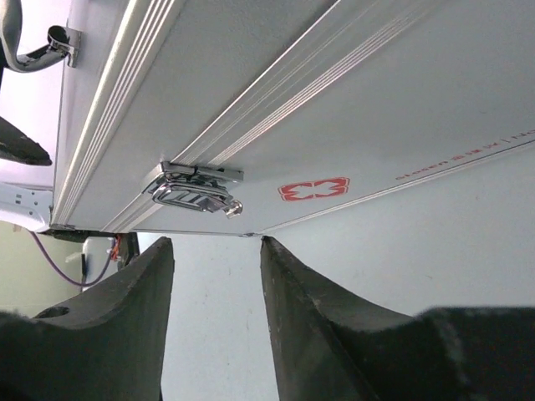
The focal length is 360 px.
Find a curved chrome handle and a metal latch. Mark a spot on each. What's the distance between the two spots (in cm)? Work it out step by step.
Curved chrome handle: pixel (7, 29), depth ≈ 13.3 cm
Metal latch: pixel (186, 187), depth ≈ 13.8 cm
Gap across the image ≈ 8.9 cm
Depth gap = 13.8 - 13.3 = 0.5 cm
Straight-line distance = √(gap across the image² + depth gap²) = √(8.9² + 0.5²) = 8.9 cm
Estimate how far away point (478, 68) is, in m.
0.087
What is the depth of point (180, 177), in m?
0.137
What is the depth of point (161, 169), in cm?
13.2
